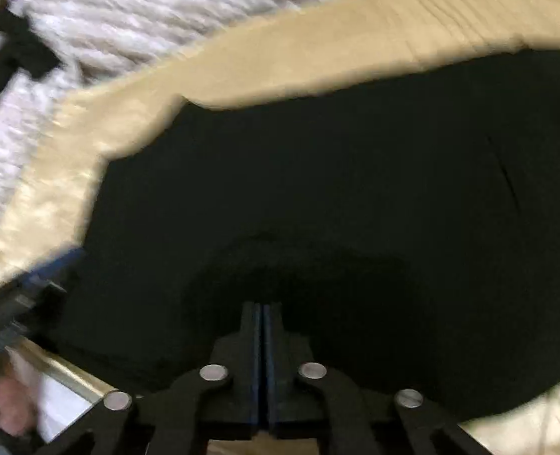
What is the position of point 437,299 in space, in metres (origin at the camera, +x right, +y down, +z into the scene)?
(0.067, 0.030, 0.115)

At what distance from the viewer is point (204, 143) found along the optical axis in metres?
0.215

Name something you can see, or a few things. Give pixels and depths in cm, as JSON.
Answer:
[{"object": "pants", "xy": [361, 197], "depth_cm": 14.9}]

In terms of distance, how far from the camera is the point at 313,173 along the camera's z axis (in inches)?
6.51

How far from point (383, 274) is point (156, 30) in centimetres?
51.7

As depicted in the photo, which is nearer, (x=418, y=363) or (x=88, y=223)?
(x=418, y=363)

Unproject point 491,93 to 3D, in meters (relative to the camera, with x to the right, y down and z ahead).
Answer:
(0.126, -0.079, 0.138)

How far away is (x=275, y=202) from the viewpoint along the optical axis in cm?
16.7

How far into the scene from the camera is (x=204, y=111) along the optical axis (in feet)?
0.773

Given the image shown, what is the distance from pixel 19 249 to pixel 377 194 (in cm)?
42.8

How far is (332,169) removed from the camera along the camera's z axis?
6.36 inches

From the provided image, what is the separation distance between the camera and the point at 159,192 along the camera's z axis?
20.9 cm

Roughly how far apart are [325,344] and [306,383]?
5.6 cm

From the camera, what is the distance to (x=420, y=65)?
17.4cm

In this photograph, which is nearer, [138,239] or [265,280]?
[265,280]

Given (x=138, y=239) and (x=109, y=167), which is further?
(x=109, y=167)

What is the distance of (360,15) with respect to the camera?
0.817 ft
